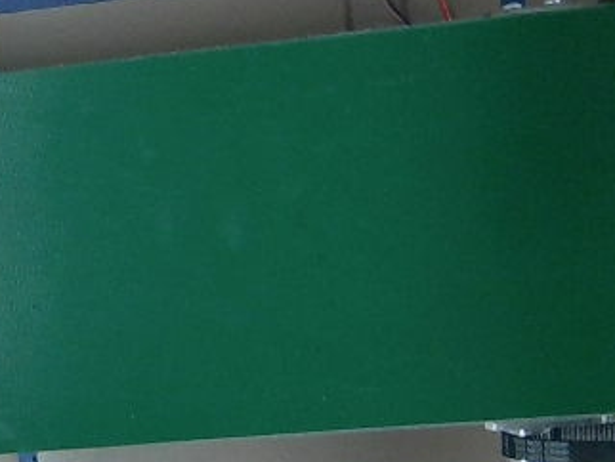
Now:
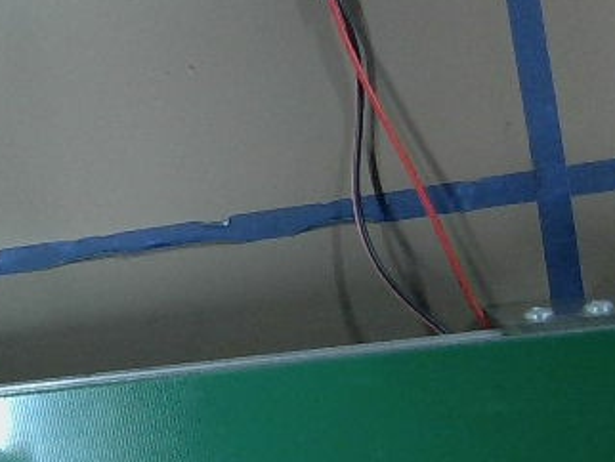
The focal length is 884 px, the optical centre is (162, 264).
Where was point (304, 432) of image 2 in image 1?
[345, 88]
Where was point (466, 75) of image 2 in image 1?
out of view
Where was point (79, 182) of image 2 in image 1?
out of view
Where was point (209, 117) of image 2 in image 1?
out of view
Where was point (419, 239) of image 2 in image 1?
out of view
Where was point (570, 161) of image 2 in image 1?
out of view
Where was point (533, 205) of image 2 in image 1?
out of view
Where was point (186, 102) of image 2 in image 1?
out of view
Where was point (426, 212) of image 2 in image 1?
out of view
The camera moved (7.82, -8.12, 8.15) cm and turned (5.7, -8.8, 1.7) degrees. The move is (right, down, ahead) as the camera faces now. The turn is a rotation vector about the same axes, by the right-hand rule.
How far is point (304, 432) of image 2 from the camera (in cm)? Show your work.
In image 1: (345, 88)
Lens distortion: small
Without the rotation = (345, 88) rotated by (-5.7, 8.8, -1.7) degrees = (484, 165)
Parallax in y = 165 - 432 = -267 px
Pixels from centre = 165 - 264 = -99 px
Depth = (focal length · move down - pixels from centre · move ahead) / parallax = (884 · (-8.12) - (-99) · 8.15) / (-267) = (-7178.08 - (-806.85)) / (-267) = -6371.23 / (-267) = 23.9 cm
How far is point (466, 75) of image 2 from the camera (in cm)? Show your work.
In image 1: out of view, so can't triangulate
Estimated depth ≈ 29.0 cm
